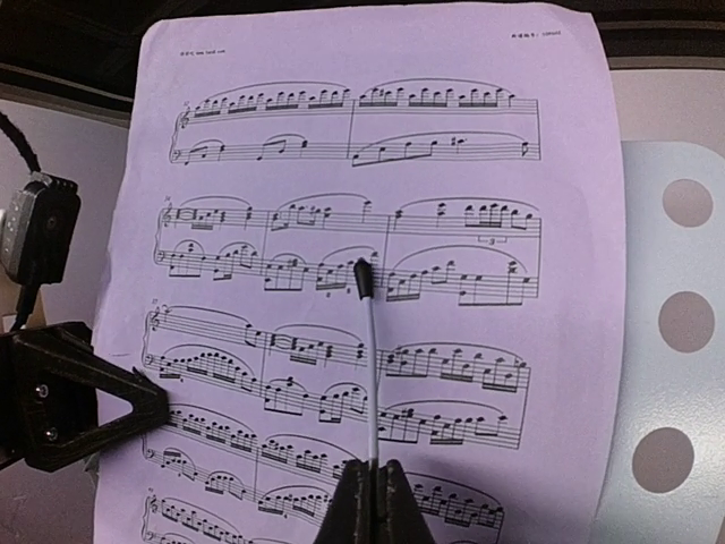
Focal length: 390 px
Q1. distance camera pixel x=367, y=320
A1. 12.5 centimetres.

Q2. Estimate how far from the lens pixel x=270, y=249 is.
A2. 14.1 centimetres.

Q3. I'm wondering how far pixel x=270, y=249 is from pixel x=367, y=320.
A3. 4.6 centimetres.

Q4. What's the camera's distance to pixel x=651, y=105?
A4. 39.9 centimetres.

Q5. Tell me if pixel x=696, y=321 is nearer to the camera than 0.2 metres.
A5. Yes.

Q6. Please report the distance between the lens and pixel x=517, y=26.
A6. 12.2 centimetres.

